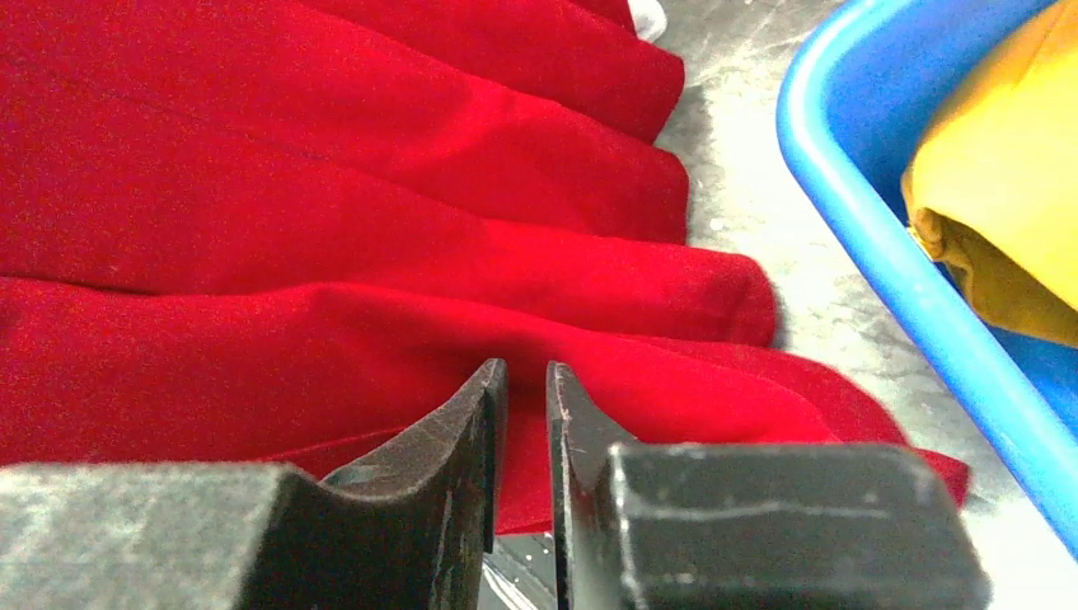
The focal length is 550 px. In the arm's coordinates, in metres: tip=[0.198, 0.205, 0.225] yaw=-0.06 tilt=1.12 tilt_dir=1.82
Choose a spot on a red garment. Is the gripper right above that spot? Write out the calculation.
Red garment: pixel (275, 272)
Spot straight below the gripper: (739, 382)
Gap right in the image: about -0.088 m
Gap up in the image: about 0.034 m
Image right, in the arm's axes = (cos(yaw), sin(yaw)) = (cos(-0.06), sin(-0.06)) = (0.998, -0.060)
Image up, in the arm's axes = (-sin(yaw), cos(yaw)) = (0.060, 0.998)
Move = gap right * image right + gap up * image up = -0.088 * (0.998, -0.060) + 0.034 * (0.060, 0.998) = (-0.086, 0.039) m
Target = tip + move = (0.198, 0.205) + (-0.086, 0.039) = (0.112, 0.244) m
Length of the move = sqrt((-0.086)^2 + 0.039^2) = 0.094 m
Lined up (within 0.02 m)? 0.094 >= 0.02, so no
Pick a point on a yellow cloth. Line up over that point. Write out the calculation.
Yellow cloth: pixel (989, 181)
Spot straight below the gripper: (739, 382)
Gap right in the image: about 0.118 m
Gap up in the image: about 0.068 m
Image right, in the arm's axes = (cos(yaw), sin(yaw)) = (cos(-0.06), sin(-0.06)) = (0.998, -0.060)
Image up, in the arm's axes = (-sin(yaw), cos(yaw)) = (0.060, 0.998)
Move = gap right * image right + gap up * image up = 0.118 * (0.998, -0.060) + 0.068 * (0.060, 0.998) = (0.122, 0.061) m
Target = tip + move = (0.198, 0.205) + (0.122, 0.061) = (0.320, 0.266) m
Length of the move = sqrt(0.122^2 + 0.061^2) = 0.136 m
Lined up before the move (within 0.02 m)? 0.136 >= 0.02, so no
